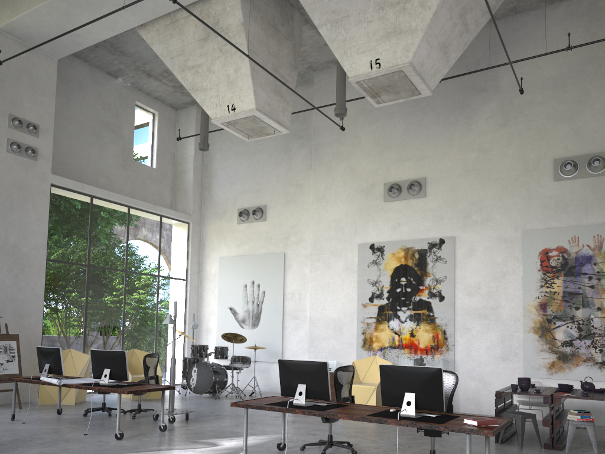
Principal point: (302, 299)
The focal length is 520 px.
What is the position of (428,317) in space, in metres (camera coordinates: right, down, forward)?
(2.84, 0.42, 11.68)

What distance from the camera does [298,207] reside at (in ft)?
46.8

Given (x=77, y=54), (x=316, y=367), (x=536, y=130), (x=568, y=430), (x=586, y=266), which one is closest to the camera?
(x=316, y=367)

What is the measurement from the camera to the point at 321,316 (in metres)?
13.1

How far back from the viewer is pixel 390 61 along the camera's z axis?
8.46 meters

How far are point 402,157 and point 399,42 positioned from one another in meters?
4.14

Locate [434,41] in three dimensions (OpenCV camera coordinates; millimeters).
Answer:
(2138, -4178, 8403)

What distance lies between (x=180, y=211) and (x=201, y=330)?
3.71 meters

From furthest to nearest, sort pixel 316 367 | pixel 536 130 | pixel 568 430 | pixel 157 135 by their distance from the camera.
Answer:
pixel 157 135 → pixel 536 130 → pixel 568 430 → pixel 316 367

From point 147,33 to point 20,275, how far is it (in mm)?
5748

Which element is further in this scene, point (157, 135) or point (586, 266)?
point (157, 135)

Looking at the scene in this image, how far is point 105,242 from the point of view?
33599 millimetres

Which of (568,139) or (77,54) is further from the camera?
(77,54)

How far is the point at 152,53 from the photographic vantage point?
1305 centimetres

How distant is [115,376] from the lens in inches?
322

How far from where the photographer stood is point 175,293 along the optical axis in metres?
36.1

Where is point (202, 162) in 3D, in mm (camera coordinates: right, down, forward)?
(-3119, -4245, 16163)

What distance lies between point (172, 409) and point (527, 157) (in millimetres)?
8726

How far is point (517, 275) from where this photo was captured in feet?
35.4

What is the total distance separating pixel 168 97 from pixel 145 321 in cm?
2164

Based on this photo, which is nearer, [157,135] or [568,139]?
[568,139]

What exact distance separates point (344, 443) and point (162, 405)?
2991 millimetres

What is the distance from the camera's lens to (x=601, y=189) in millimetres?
10104
